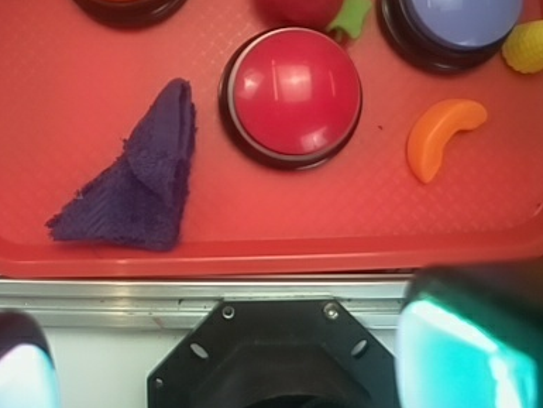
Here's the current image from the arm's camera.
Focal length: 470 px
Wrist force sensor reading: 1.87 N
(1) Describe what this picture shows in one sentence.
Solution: A red tray holds a folded dark purple cloth, round push buttons including a red one and a blue one, and a few small toys including an orange curved piece, with parts of a robot gripper visible at the bottom.
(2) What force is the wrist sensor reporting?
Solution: 1.87 N
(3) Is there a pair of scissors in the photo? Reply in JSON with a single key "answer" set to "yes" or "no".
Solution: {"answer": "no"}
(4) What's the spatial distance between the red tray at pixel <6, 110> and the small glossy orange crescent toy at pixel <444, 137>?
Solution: It comes to 10.8 inches.
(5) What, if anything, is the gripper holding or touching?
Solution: Nothing
